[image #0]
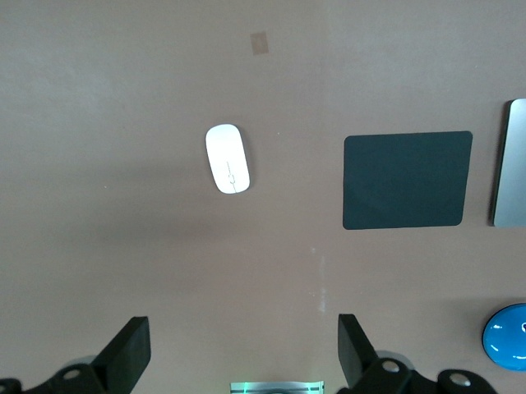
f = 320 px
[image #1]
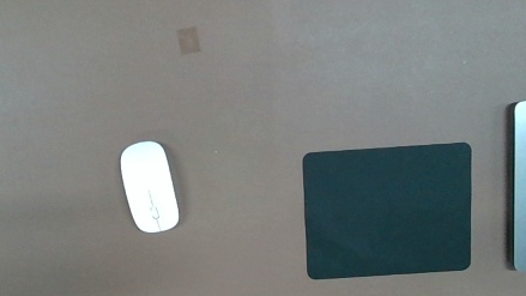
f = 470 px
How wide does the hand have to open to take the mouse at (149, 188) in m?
For the mouse at (149, 188), the width is 0.060 meters.
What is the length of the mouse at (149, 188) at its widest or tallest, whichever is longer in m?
The actual length of the mouse at (149, 188) is close to 0.112 meters.
